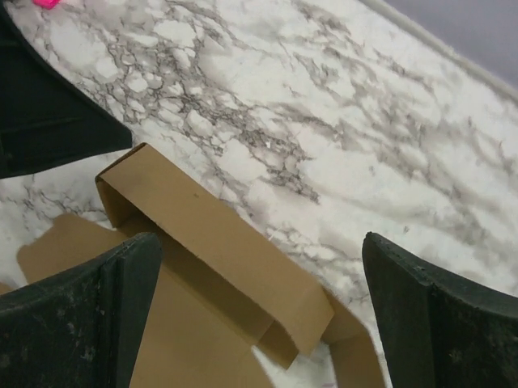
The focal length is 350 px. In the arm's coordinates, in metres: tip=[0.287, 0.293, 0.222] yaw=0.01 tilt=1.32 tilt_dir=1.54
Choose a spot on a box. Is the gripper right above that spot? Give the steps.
Box: pixel (206, 306)
Spot straight below the gripper: (245, 288)
Error right in the image ≈ -0.030 m
Error up in the image ≈ 0.002 m
Image right, in the arm's axes = (cos(yaw), sin(yaw)) = (cos(0.01), sin(0.01)) = (1.000, 0.010)
Image up, in the arm's axes = (-sin(yaw), cos(yaw)) = (-0.010, 1.000)
Move = error right × image right + error up × image up = -0.030 × (1.000, 0.010) + 0.002 × (-0.010, 1.000) = (-0.030, 0.002) m
Goal = tip + move = (0.287, 0.293) + (-0.030, 0.002) = (0.257, 0.295) m
Distance to move = √((-0.030)² + 0.002²) = 0.030 m
Lined up (within 0.02 m)? 0.030 ≥ 0.02, so no
